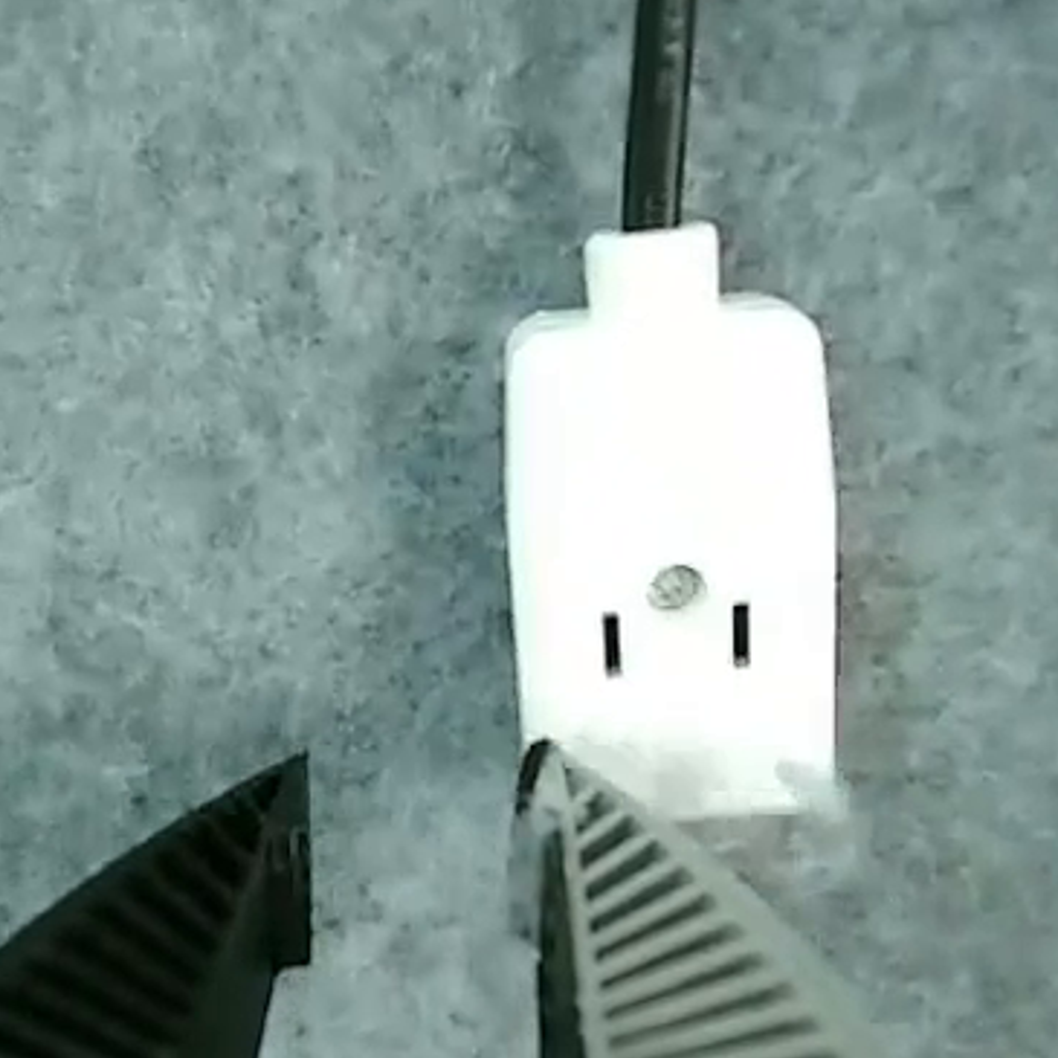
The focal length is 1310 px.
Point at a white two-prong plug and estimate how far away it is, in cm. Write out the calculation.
Location: (673, 482)
Edge pixels: (508, 527), (835, 517)
Apparent size = sqrt((835 - 508)^2 + (527 - 517)^2) = 327 px
Physical size: about 3.0 cm
Depth = focal length * physical size / apparent size = 1310 * 3.0 / 327 = 12.0 cm
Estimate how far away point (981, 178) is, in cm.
12.4
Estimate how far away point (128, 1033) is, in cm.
9.3
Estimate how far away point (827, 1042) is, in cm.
8.8
